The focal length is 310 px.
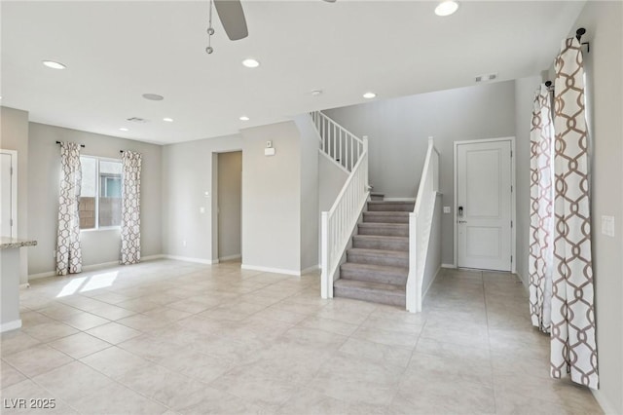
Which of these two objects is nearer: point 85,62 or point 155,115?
point 85,62

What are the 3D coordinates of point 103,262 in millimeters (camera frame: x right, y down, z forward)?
(-4365, 1155, 6547)

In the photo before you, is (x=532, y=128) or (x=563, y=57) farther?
(x=532, y=128)

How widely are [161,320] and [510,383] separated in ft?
11.1

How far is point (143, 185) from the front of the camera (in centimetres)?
729

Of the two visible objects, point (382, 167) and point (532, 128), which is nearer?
point (532, 128)

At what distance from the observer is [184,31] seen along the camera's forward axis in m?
2.56

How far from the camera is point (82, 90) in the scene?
3916 mm

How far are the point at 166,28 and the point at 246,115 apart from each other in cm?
266

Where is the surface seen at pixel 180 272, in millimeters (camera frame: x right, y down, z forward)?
(-2528, 1250, 6020)

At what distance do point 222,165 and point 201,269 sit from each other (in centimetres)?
250

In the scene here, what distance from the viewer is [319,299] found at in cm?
425

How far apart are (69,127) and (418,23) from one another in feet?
20.8

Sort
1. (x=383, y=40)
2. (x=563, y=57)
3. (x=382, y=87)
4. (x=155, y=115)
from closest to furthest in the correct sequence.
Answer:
(x=563, y=57), (x=383, y=40), (x=382, y=87), (x=155, y=115)

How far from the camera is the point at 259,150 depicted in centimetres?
608

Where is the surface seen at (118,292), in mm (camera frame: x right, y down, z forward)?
(-2864, 1263, 4621)

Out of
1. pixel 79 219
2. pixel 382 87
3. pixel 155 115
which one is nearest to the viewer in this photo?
pixel 382 87

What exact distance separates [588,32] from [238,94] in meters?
3.49

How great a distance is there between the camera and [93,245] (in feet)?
20.9

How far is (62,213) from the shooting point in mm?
5727

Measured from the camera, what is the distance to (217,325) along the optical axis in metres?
3.33

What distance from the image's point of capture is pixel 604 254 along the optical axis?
75.9 inches

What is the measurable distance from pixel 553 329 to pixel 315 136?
15.7ft
